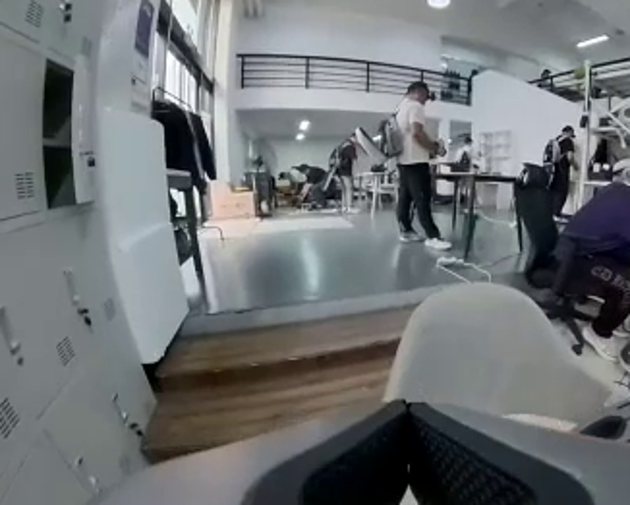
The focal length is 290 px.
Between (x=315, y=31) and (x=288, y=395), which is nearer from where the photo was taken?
(x=288, y=395)

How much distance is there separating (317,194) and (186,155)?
11.415 ft

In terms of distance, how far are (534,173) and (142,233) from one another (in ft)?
7.180

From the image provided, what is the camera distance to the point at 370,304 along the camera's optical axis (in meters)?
1.734

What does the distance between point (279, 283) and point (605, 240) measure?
2126 mm

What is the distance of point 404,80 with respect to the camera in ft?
17.406

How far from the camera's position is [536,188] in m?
1.421

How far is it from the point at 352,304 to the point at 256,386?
29.63 inches

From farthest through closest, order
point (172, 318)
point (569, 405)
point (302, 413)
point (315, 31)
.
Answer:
point (315, 31)
point (172, 318)
point (302, 413)
point (569, 405)

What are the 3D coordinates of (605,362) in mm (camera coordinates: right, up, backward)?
(1661, -668, -1094)

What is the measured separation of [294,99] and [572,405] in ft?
20.903

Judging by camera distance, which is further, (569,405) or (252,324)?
(252,324)

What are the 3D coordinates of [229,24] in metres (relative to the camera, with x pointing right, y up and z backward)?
(-1.829, 4.194, -4.847)

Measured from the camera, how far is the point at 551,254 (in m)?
1.387

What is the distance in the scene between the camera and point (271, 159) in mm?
6332

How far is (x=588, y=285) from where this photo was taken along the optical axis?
1196 millimetres

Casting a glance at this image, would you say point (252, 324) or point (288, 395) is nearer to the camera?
point (288, 395)

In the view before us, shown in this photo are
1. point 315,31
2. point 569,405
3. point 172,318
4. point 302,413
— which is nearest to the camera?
point 569,405

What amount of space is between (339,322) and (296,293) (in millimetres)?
472

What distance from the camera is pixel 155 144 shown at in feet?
4.901

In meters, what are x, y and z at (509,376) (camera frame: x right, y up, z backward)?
(0.336, -0.227, -0.417)

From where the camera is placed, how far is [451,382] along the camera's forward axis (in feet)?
1.369

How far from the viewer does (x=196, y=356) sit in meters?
1.375
